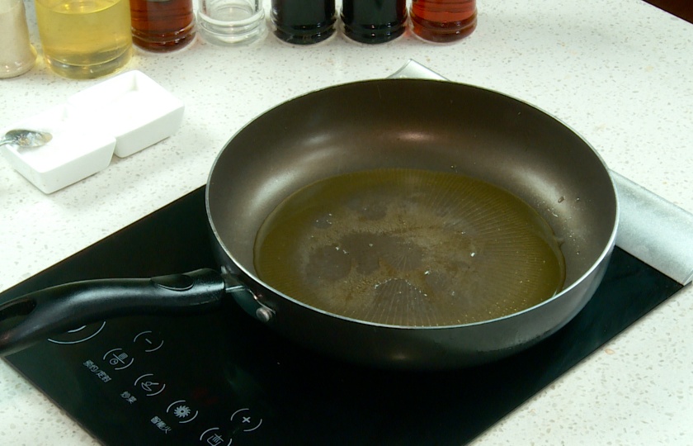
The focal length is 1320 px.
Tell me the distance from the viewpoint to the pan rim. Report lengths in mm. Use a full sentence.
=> The pan rim has a depth from the camera of 811 millimetres.
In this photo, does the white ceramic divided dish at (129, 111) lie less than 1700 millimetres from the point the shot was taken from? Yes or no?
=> yes
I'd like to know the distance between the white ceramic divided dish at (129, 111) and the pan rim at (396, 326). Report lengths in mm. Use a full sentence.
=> The straight-line distance between the white ceramic divided dish at (129, 111) and the pan rim at (396, 326) is 362 millimetres.
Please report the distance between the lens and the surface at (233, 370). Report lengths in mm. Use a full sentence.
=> The surface at (233, 370) lies at roughly 881 millimetres from the camera.
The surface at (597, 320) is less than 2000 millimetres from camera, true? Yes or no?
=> yes
